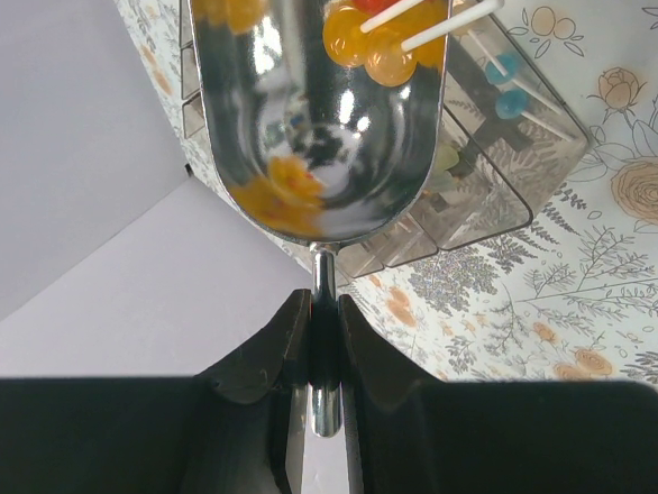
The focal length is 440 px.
<question>What distance separates the spot at pixel (444, 301) from the spot at pixel (583, 225) in inches? No need to be exact. Format: JSON</question>
<answer>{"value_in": 8}</answer>
<question>Which one is less deep in the scene, the spot at pixel (444, 301) or the spot at pixel (54, 128)? Format: JSON</question>
<answer>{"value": "spot at pixel (444, 301)"}</answer>
<question>Report the point-to-point distance between the spot at pixel (550, 357) and the spot at pixel (54, 128). Answer in inches. No need to be exact. Format: JSON</question>
<answer>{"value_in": 26}</answer>
<question>For the log: distance between the spot at pixel (437, 170) and the metal scoop at (313, 140) in inches? No need to be exact. Format: JSON</question>
<answer>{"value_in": 8}</answer>
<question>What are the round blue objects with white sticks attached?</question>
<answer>They appear to be lollipops.</answer>
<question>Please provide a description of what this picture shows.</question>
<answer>A dark gripper holds a shiny metal scoop containing yellow-orange and red lollipops above a clear compartmented container, which rests on a surface with a floral design.</answer>
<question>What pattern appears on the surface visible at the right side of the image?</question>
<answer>The surface bears a pattern of flowers and leafy sprigs on a white background.</answer>
